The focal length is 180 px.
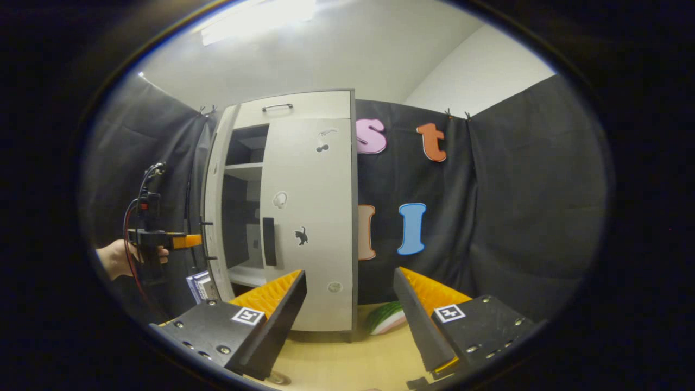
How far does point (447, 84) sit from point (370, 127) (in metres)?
1.292

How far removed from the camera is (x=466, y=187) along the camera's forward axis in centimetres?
87.0

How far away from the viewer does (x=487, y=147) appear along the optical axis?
30.77 inches

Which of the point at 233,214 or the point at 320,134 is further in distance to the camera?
the point at 233,214

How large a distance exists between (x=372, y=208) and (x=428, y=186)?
13.71 inches

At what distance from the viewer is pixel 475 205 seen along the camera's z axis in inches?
34.18

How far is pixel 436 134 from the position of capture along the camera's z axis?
0.896 metres

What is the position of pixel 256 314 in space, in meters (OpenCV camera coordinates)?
(-0.050, 0.071, 0.064)

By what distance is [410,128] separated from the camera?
0.889 meters

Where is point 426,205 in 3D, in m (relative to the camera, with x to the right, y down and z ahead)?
(0.417, 0.035, 0.861)

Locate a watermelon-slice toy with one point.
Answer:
(386, 319)

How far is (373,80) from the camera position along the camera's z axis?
1778 millimetres

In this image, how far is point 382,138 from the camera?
33.92 inches

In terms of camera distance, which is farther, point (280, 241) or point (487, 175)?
point (487, 175)

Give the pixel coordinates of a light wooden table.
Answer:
(347, 358)

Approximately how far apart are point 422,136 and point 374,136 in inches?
11.65

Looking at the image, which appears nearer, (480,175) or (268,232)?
(268,232)

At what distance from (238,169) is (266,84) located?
7.019 feet

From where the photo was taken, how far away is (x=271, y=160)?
47.0 cm
